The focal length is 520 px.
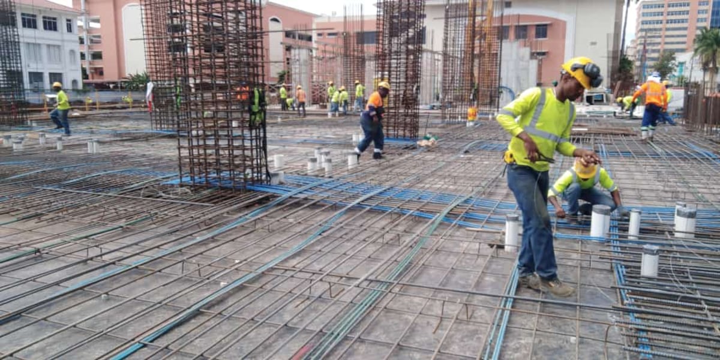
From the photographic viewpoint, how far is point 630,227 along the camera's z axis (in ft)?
16.4

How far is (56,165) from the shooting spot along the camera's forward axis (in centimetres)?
909

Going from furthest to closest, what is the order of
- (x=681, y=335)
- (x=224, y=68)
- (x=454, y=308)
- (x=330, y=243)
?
(x=224, y=68) → (x=330, y=243) → (x=454, y=308) → (x=681, y=335)

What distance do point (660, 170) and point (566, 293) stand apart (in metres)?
6.25

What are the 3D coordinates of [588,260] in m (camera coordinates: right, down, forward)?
(1.93, 0.68, 4.40)

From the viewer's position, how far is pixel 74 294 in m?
3.79

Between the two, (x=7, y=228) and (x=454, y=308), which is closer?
(x=454, y=308)

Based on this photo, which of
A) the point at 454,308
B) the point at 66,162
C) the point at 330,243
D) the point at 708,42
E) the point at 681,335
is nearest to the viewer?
the point at 681,335

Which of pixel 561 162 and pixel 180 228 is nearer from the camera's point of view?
pixel 180 228

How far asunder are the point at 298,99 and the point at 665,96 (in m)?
15.5

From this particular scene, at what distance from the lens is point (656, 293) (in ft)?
12.0

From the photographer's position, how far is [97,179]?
312 inches

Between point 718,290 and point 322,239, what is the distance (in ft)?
10.6

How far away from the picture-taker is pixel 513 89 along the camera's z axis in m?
32.1

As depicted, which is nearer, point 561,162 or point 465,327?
point 465,327

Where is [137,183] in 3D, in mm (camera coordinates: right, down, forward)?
(-3231, 57, 7555)

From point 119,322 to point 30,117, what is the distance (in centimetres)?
2300

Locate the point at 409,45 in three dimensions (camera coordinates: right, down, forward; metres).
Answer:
(1.25, -3.40, 13.12)

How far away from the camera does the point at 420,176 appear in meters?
8.30

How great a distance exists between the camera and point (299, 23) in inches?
2114

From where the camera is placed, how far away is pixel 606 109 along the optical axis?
83.0ft

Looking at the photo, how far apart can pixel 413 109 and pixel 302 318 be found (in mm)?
10160

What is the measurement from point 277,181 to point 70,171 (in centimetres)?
378
